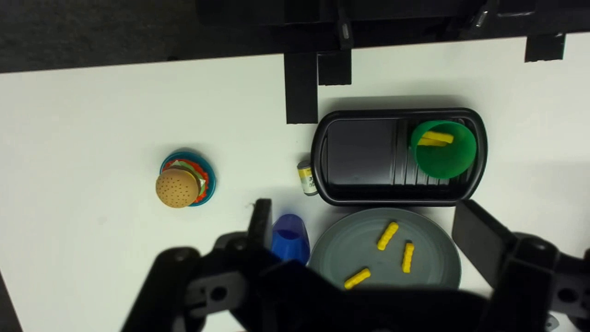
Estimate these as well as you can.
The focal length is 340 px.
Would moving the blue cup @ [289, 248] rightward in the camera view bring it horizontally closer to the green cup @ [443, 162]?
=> yes
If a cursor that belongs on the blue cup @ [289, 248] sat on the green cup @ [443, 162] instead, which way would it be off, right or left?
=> right
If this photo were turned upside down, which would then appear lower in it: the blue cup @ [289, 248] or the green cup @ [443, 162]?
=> the green cup
